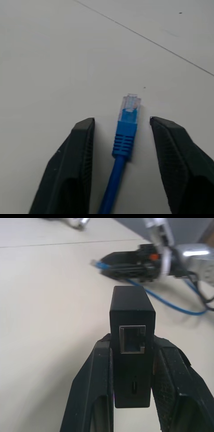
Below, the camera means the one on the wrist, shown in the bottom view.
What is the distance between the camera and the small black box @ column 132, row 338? 75 millimetres
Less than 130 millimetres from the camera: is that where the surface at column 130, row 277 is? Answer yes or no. no
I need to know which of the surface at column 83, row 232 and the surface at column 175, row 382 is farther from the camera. the surface at column 83, row 232
